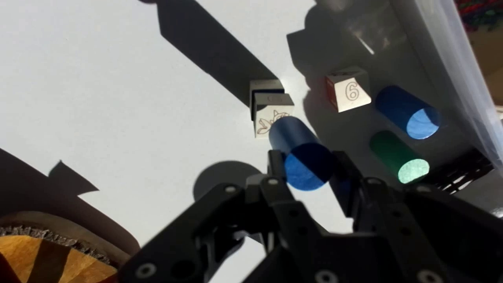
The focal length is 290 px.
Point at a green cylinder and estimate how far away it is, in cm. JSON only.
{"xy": [399, 157], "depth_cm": 26.7}
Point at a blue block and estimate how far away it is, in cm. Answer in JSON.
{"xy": [290, 133], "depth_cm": 18.2}
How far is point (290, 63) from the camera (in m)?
0.268
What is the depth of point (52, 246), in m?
0.335
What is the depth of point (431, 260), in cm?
7.4
